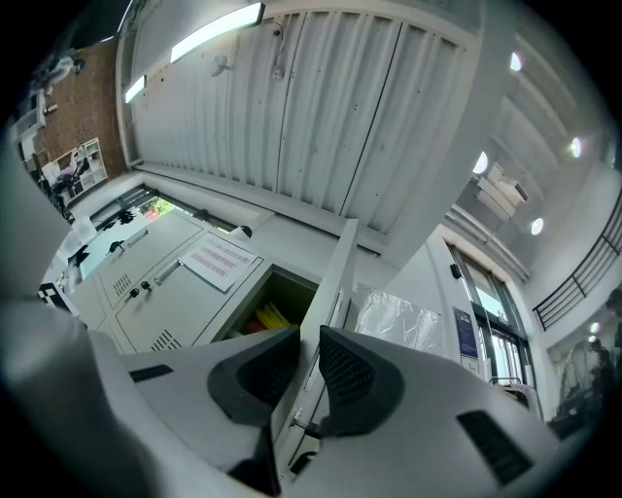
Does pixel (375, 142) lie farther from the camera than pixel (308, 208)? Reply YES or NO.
NO.
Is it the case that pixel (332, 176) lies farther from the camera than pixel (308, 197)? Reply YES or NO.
NO.
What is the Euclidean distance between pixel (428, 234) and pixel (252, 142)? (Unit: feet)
About 5.9 ft.
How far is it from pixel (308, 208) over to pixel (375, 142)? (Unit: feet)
About 2.7 ft.
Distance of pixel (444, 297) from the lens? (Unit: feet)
About 3.5 ft.
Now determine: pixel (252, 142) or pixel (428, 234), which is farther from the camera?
Pixel (252, 142).
